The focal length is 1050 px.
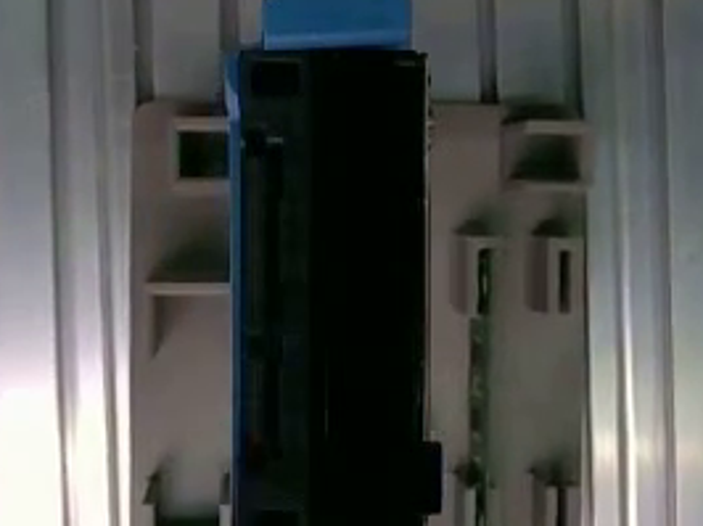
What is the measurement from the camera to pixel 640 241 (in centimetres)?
50.1

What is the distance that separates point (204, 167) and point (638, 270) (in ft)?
0.689

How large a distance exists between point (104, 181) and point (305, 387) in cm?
36.5

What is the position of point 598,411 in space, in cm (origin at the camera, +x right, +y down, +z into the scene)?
(11.4, 6.8, 50.6)

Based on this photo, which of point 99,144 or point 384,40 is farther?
point 99,144

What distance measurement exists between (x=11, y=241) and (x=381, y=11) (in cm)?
37.7

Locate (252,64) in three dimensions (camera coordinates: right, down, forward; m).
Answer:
(-0.012, -0.024, 0.126)

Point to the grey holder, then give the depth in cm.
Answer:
[540,339], 49.2 cm

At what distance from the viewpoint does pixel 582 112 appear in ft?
1.616

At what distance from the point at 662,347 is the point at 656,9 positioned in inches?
6.22

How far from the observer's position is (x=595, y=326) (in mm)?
502

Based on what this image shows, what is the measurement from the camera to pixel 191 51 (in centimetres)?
47.0

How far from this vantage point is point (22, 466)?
0.478 meters

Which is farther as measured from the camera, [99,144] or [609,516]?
[609,516]

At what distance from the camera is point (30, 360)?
0.474m

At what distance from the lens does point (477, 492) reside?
0.480 m

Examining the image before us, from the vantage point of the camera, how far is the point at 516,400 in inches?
19.43
